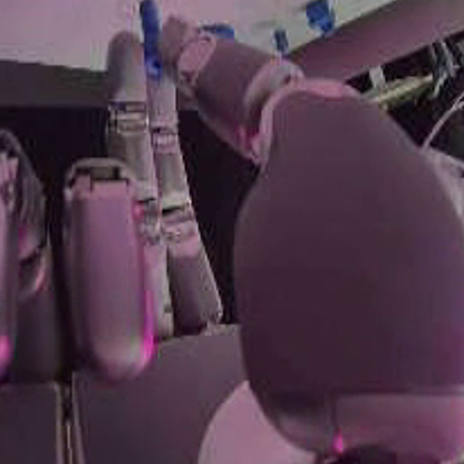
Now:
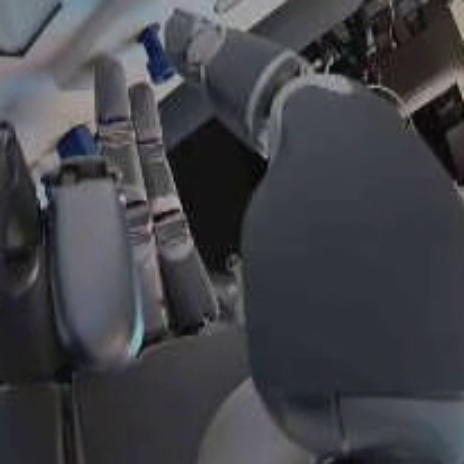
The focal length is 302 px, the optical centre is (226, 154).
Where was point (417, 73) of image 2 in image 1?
out of view
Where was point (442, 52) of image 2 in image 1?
out of view
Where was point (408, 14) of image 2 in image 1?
out of view
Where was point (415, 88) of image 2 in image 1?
out of view
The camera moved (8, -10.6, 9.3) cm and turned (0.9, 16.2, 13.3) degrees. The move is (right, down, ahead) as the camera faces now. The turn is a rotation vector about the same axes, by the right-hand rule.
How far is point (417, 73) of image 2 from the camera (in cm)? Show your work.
In image 1: out of view, so can't triangulate
Estimated depth ≈ 127.5 cm
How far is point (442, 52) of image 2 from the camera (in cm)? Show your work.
In image 1: out of view, so can't triangulate
Estimated depth ≈ 116.7 cm
